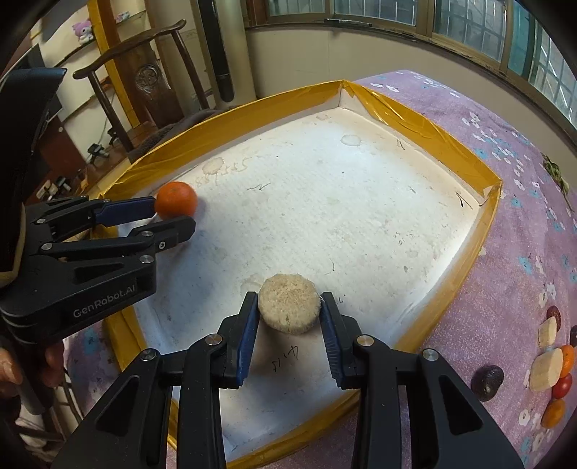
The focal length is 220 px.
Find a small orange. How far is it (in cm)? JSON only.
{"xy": [177, 199], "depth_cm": 14.7}
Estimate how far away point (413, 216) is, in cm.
16.1
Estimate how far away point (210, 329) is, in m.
0.12
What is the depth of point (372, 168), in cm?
18.9
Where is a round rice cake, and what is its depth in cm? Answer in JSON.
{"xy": [289, 300], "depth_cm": 10.2}
